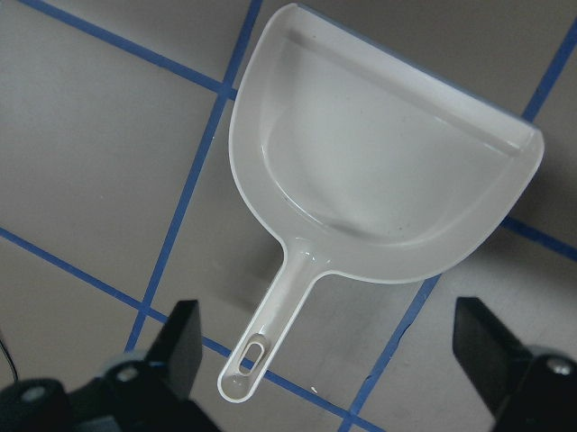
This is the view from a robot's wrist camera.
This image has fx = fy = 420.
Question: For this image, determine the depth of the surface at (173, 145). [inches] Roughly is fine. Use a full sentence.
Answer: From where the picture was taken, the surface at (173, 145) is about 15 in away.

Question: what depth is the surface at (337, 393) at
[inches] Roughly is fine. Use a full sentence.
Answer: In camera coordinates, the surface at (337, 393) has a depth of 15 in.

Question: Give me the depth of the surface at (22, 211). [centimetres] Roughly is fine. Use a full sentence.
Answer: Along the camera's viewing axis, the surface at (22, 211) is 42 cm out.

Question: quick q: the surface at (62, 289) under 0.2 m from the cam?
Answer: no

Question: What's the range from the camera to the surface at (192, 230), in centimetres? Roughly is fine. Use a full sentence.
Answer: From the lens, the surface at (192, 230) is about 39 cm away.

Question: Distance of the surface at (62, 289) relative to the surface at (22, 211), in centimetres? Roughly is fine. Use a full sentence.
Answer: Going straight from the surface at (22, 211) to the surface at (62, 289) covers 9 cm.

